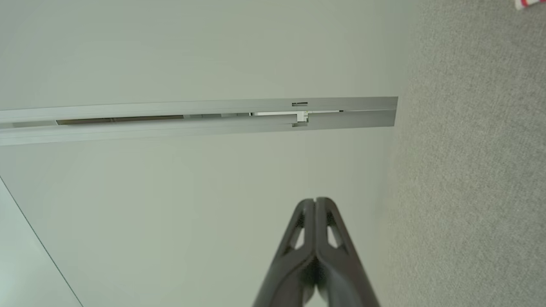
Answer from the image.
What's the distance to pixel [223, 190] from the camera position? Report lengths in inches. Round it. 33 in
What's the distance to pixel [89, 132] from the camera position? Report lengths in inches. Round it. 30 in
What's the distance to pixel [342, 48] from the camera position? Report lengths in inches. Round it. 26 in
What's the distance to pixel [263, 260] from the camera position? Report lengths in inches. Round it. 37 in
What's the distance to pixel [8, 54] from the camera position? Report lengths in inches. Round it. 28 in
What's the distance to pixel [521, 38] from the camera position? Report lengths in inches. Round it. 7 in
